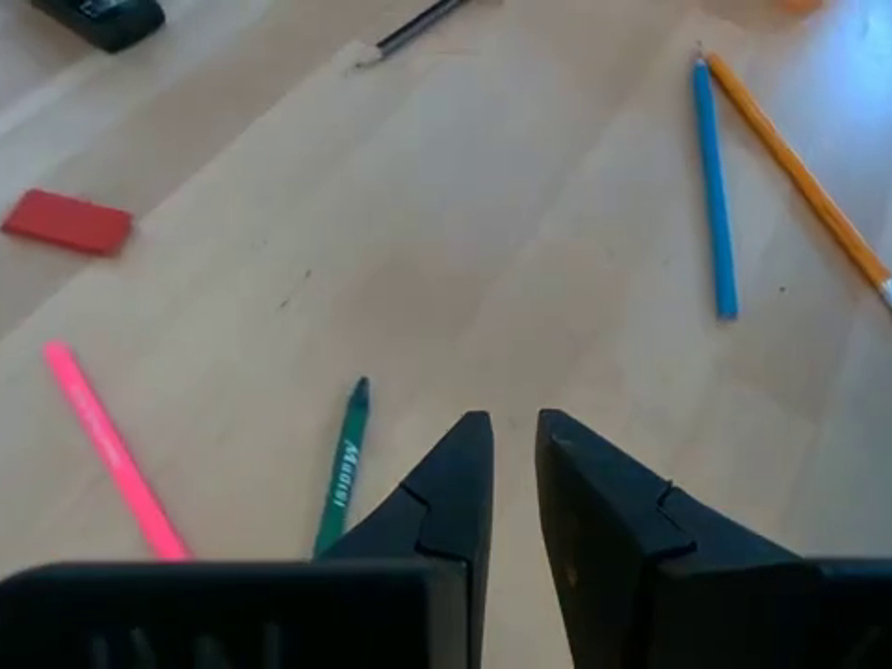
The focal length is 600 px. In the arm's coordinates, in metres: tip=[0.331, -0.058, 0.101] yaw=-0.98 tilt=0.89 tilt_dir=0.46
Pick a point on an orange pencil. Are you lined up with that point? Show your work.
Orange pencil: at (805, 186)
Spot straight below the gripper: (433, 559)
Error right in the picture: about 0.184 m
Error up in the picture: about 0.180 m
Picture right, in the arm's axes = (cos(yaw), sin(yaw)) = (cos(-0.98), sin(-0.98)) = (0.557, -0.830)
Picture up, in the arm's axes = (-sin(yaw), cos(yaw)) = (0.830, 0.557)
Move = error right * picture right + error up * picture up = 0.184 * (0.557, -0.830) + 0.180 * (0.830, 0.557) = (0.252, -0.052) m
Target = tip + move = (0.331, -0.058) + (0.252, -0.052) = (0.583, -0.110) m
Length of the move = sqrt(0.252^2 + (-0.052)^2) = 0.257 m
Lined up (within 0.02 m)? 0.257 >= 0.02, so no
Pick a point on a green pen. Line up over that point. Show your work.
Green pen: at (341, 472)
Spot straight below the gripper: (433, 559)
Error right in the picture: about -0.033 m
Error up in the picture: about 0.027 m
Picture right, in the arm's axes = (cos(yaw), sin(yaw)) = (cos(-0.98), sin(-0.98)) = (0.557, -0.830)
Picture up, in the arm's axes = (-sin(yaw), cos(yaw)) = (0.830, 0.557)
Move = error right * picture right + error up * picture up = -0.033 * (0.557, -0.830) + 0.027 * (0.830, 0.557) = (0.004, 0.042) m
Target = tip + move = (0.331, -0.058) + (0.004, 0.042) = (0.335, -0.016) m
Length of the move = sqrt(0.004^2 + 0.042^2) = 0.042 m
Lined up before moving (within 0.02 m)? 0.042 >= 0.02, so no
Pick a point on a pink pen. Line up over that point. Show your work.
Pink pen: at (116, 452)
Spot straight below the gripper: (433, 559)
Error right in the picture: about -0.111 m
Error up in the picture: about 0.032 m
Picture right, in the arm's axes = (cos(yaw), sin(yaw)) = (cos(-0.98), sin(-0.98)) = (0.557, -0.830)
Picture up, in the arm's axes = (-sin(yaw), cos(yaw)) = (0.830, 0.557)
Move = error right * picture right + error up * picture up = -0.111 * (0.557, -0.830) + 0.032 * (0.830, 0.557) = (-0.035, 0.110) m
Target = tip + move = (0.331, -0.058) + (-0.035, 0.110) = (0.296, 0.052) m
Length of the move = sqrt((-0.035)^2 + 0.110^2) = 0.115 m
Lined up before moving (within 0.02 m)? 0.115 >= 0.02, so no
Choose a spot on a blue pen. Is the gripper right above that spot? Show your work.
Blue pen: at (718, 186)
Spot straight below the gripper: (433, 559)
Error right in the picture: about 0.135 m
Error up in the picture: about 0.174 m
Picture right, in the arm's axes = (cos(yaw), sin(yaw)) = (cos(-0.98), sin(-0.98)) = (0.557, -0.830)
Picture up, in the arm's axes = (-sin(yaw), cos(yaw)) = (0.830, 0.557)
Move = error right * picture right + error up * picture up = 0.135 * (0.557, -0.830) + 0.174 * (0.830, 0.557) = (0.220, -0.015) m
Target = tip + move = (0.331, -0.058) + (0.220, -0.015) = (0.551, -0.073) m
Length of the move = sqrt(0.220^2 + (-0.015)^2) = 0.221 m
Lined up (within 0.02 m)? 0.221 >= 0.02, so no
